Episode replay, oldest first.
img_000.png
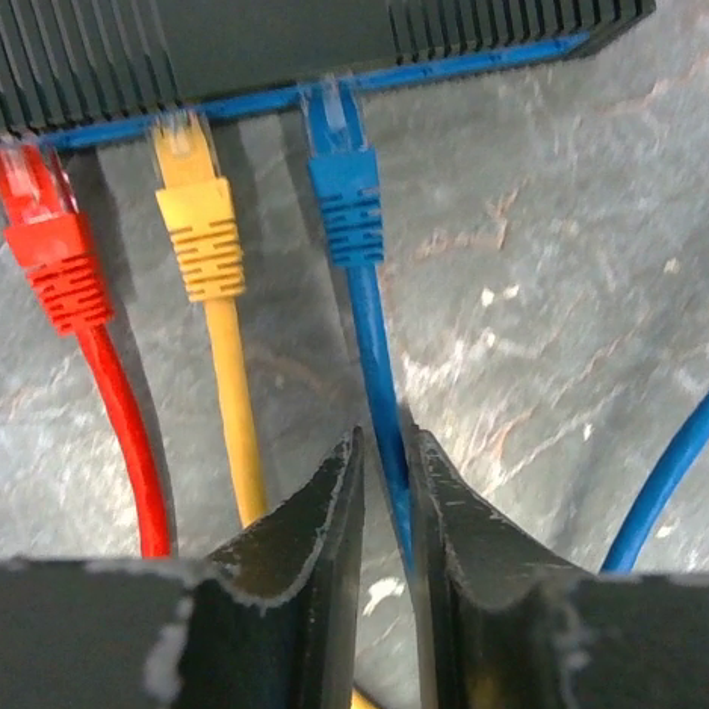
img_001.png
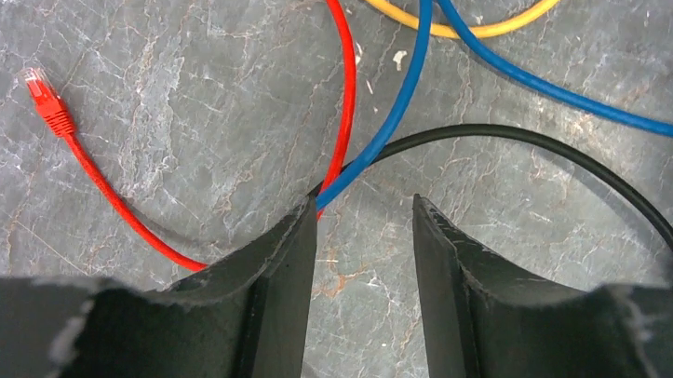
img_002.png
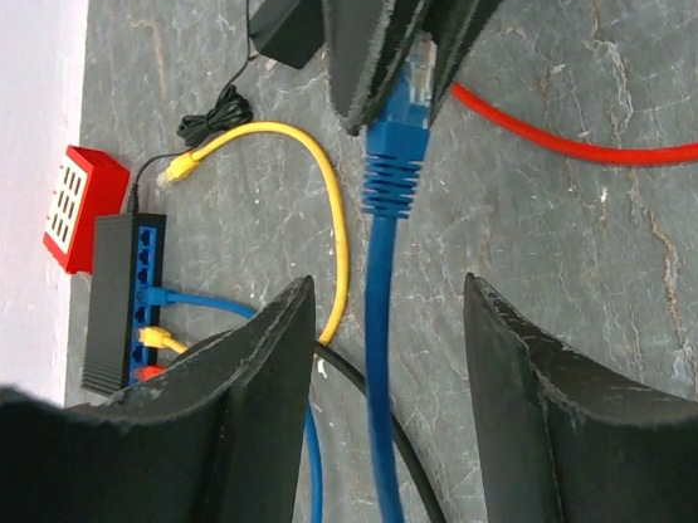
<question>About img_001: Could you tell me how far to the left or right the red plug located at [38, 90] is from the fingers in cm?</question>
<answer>Left 20.8 centimetres.</answer>
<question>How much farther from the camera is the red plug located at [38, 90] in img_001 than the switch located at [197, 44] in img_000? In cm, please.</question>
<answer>14.6 centimetres.</answer>
